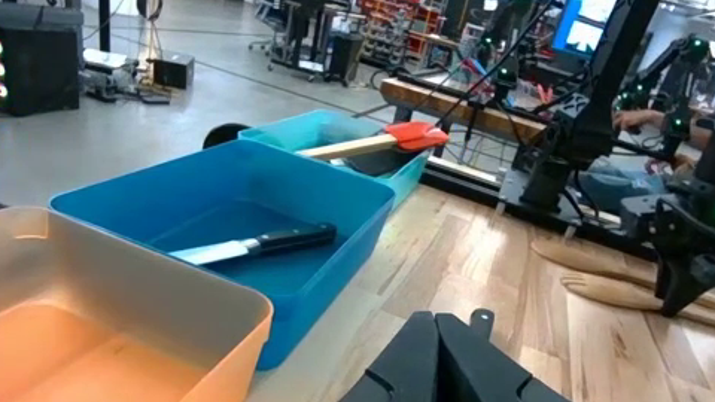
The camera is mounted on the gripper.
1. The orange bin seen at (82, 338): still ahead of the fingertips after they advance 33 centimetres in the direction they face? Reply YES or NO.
NO
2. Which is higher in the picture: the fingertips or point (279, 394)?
the fingertips
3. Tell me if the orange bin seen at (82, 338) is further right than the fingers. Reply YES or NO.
NO
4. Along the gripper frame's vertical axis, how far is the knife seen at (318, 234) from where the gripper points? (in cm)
8.7 down
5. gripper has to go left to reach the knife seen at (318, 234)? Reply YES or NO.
YES
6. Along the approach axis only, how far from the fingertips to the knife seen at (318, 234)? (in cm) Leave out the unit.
37.4
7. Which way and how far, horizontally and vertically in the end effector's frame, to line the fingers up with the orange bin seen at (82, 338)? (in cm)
20.7 left / 9.6 down
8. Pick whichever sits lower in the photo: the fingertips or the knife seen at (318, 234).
the fingertips
